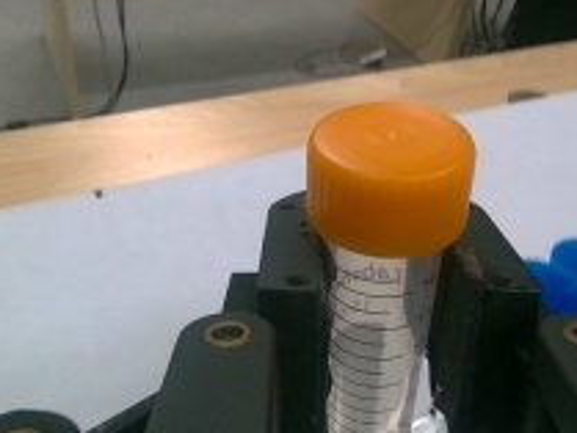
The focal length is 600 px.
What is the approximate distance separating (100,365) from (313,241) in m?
0.169

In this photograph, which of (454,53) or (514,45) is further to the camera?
(454,53)

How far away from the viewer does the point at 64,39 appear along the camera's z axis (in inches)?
58.09

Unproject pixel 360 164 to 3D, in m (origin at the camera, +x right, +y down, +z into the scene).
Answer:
(0.010, -0.007, 0.083)

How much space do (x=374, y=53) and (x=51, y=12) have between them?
1.038m

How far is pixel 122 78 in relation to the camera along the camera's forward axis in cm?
162.1

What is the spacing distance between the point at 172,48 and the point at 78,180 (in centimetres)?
168.6

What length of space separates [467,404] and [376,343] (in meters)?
0.018

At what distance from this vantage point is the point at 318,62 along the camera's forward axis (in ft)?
6.426

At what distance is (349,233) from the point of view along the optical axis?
3.41 inches

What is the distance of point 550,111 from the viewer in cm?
42.8

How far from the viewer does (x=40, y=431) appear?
62 millimetres

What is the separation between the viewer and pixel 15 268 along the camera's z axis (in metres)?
0.269

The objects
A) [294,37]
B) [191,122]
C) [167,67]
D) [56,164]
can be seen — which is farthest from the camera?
[294,37]

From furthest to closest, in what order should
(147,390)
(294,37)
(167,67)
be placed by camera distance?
1. (294,37)
2. (167,67)
3. (147,390)

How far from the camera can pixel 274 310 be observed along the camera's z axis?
81mm

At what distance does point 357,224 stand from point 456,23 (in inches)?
74.85

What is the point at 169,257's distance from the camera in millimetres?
282

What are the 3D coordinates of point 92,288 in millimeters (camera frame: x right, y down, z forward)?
(-85, 32, 264)

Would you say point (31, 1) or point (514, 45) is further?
point (31, 1)

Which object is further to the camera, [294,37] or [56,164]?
[294,37]

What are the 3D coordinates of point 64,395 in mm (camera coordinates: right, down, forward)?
(-82, 66, 222)

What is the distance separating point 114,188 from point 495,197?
8.34 inches
